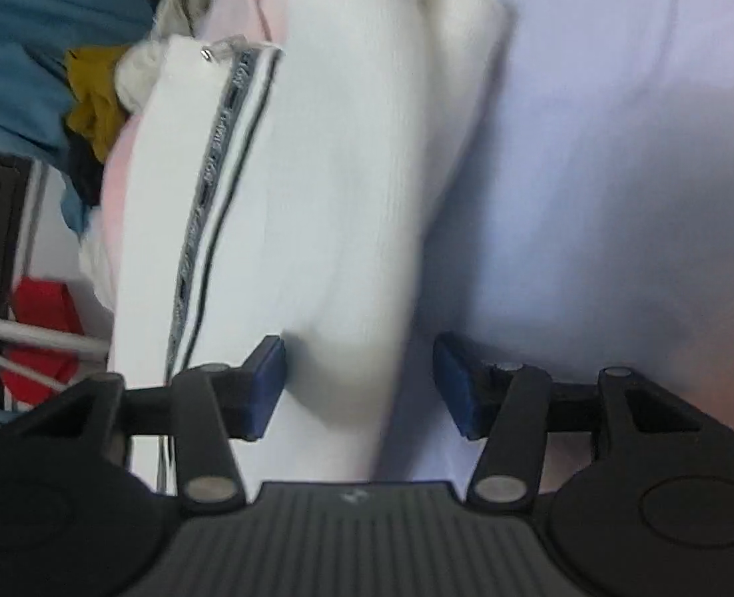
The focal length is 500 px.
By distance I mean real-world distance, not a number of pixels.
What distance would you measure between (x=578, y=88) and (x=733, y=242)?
0.059 metres

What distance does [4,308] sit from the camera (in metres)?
1.343

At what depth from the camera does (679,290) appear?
0.094m

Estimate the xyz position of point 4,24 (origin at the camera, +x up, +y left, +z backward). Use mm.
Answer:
(717, 1019, -941)

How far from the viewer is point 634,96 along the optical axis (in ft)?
0.336

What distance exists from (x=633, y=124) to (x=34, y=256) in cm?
162.0

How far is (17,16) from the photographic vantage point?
955mm

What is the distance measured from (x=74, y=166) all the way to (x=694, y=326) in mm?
1276

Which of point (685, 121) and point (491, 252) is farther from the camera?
point (491, 252)

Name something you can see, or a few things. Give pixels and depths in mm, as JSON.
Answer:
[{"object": "sheet", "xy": [648, 49], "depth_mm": 99}]

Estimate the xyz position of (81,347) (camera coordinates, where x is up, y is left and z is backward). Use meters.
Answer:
(-0.154, 0.764, -1.176)

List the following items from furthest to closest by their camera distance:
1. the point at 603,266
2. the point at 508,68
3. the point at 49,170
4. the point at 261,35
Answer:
1. the point at 49,170
2. the point at 261,35
3. the point at 508,68
4. the point at 603,266

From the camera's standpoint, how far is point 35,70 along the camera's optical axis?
3.325 feet

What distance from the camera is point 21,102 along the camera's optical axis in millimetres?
1015

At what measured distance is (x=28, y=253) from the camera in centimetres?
127.7

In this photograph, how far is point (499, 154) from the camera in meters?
0.134

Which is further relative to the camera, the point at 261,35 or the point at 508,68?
the point at 261,35
